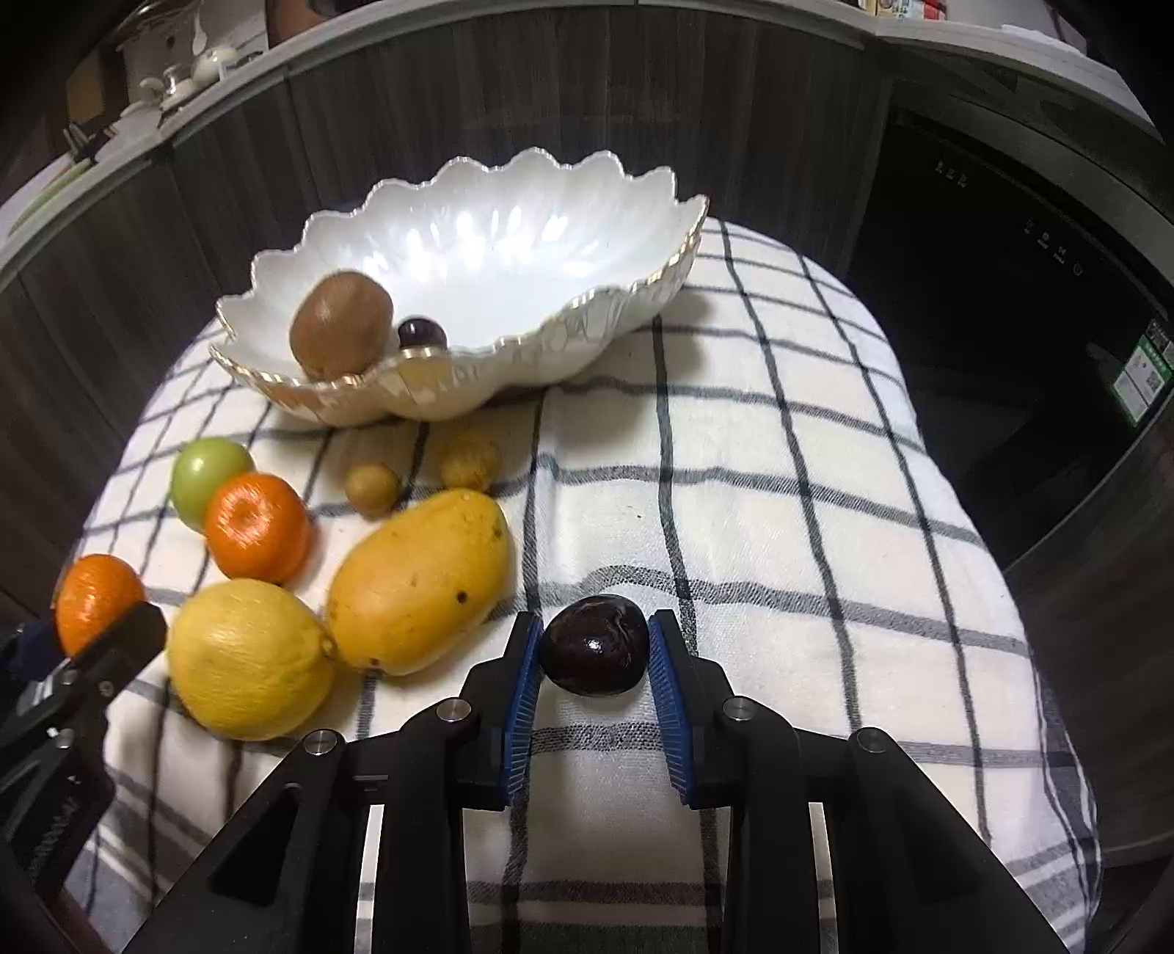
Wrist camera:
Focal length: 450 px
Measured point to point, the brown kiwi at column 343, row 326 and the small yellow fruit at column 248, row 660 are 164 millimetres apart.
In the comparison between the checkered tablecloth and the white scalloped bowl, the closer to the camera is the checkered tablecloth.
